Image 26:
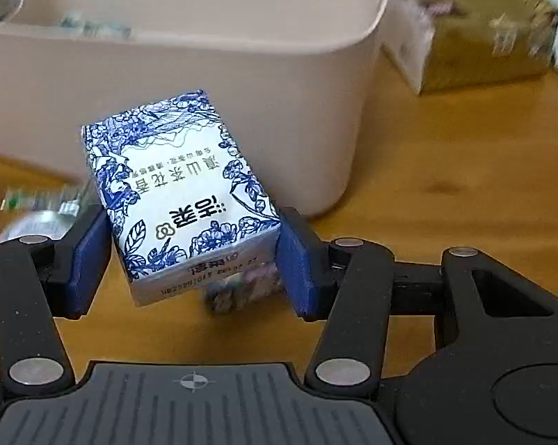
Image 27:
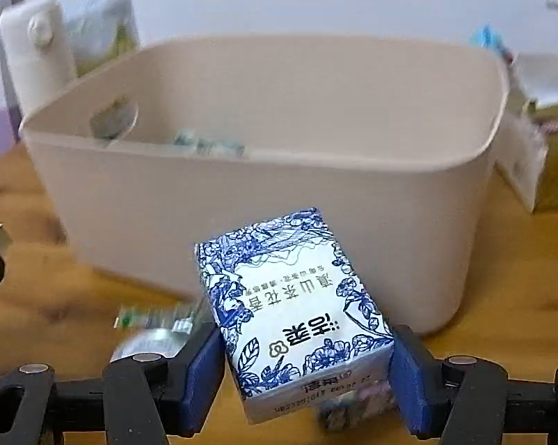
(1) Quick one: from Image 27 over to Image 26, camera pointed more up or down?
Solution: Down.
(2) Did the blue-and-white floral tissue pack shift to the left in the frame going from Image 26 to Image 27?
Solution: No.
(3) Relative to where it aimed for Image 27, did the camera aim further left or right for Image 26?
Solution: Right.
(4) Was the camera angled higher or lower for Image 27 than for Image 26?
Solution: Higher.
